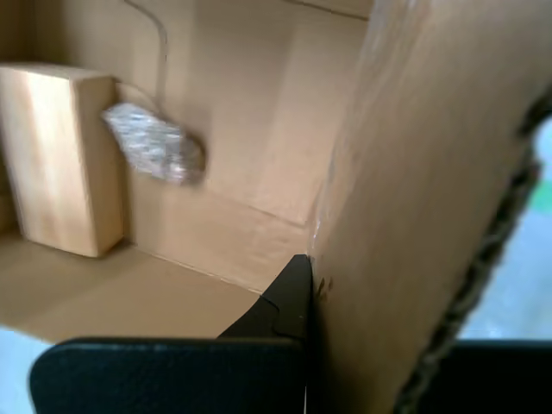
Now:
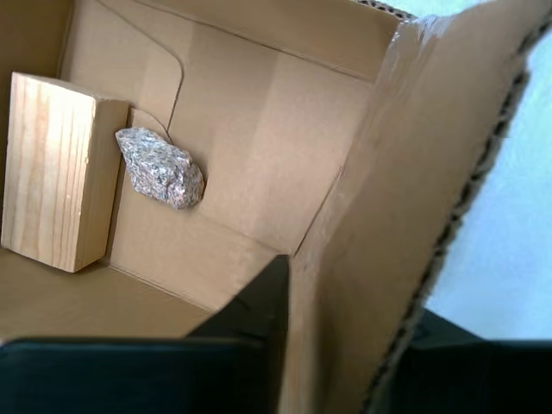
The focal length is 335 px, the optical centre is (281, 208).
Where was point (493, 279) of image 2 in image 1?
out of view
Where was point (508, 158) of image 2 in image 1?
out of view
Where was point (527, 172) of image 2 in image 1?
out of view
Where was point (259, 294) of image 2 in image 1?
on the gripper
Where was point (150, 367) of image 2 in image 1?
on the gripper
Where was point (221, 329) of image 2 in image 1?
on the gripper
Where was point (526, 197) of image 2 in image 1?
out of view
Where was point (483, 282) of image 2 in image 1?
out of view
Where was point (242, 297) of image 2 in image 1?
on the gripper
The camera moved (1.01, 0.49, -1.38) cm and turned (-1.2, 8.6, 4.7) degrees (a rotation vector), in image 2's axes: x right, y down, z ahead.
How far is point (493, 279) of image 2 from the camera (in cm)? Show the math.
Match in image 1: out of view, so can't triangulate
Depth by eye: about 24.6 cm
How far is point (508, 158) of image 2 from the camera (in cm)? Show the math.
Match in image 1: out of view, so can't triangulate
Depth by eye: about 23.1 cm
